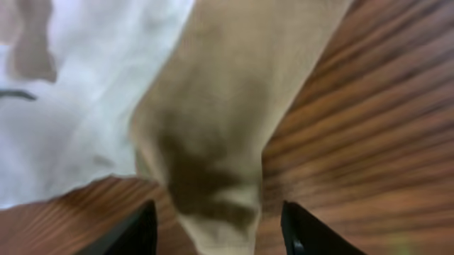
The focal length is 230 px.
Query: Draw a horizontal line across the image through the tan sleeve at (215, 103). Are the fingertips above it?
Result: Nope.
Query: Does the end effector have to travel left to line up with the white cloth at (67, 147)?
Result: yep
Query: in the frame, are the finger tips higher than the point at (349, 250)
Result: Yep.
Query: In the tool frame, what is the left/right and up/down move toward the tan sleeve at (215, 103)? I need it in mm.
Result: Move the gripper 4mm to the left and 41mm up.
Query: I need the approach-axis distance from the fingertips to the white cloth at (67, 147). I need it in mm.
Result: 51mm from the fingertips.
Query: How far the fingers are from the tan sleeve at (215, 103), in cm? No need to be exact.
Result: Around 4cm to the tan sleeve at (215, 103).
